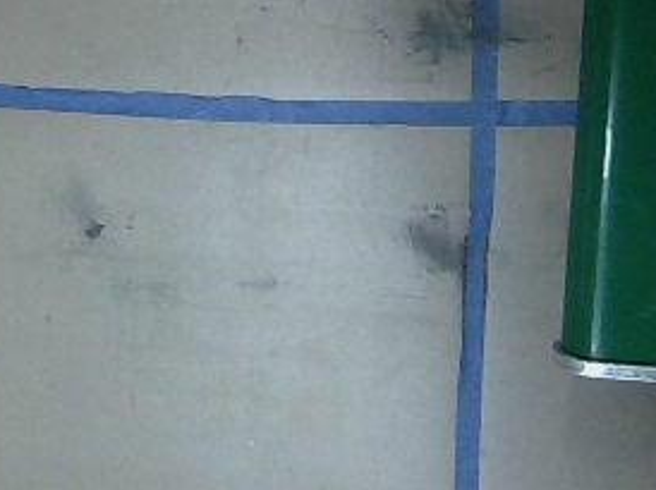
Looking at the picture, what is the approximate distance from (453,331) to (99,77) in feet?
0.603

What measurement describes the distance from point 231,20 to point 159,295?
12.4 centimetres

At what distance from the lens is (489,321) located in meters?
0.472

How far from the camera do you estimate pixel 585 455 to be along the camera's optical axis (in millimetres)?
482

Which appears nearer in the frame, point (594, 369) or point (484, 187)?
point (594, 369)

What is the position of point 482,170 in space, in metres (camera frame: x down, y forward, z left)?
(-0.031, 0.456, -0.063)

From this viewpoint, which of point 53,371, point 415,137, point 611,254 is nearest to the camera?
point 611,254

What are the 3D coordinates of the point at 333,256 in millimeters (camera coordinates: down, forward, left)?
(5, 471, -2)

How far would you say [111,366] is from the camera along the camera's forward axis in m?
0.494

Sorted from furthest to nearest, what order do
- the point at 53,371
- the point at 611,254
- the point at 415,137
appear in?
the point at 53,371
the point at 415,137
the point at 611,254

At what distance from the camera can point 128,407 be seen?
1.634 feet

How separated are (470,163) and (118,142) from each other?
148 mm

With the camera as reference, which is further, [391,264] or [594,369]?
[391,264]

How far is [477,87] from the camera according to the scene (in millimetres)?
447

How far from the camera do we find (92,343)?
0.492 metres

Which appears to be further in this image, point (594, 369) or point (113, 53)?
point (113, 53)

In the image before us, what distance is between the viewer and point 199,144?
18.28 inches

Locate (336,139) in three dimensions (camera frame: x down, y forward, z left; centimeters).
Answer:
(-4.4, 45.8, -0.3)

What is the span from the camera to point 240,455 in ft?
1.635

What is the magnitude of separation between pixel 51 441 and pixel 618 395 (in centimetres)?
24.9

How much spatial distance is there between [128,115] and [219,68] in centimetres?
4.5

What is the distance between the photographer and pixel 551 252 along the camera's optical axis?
0.462 m

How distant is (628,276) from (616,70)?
7.0 centimetres
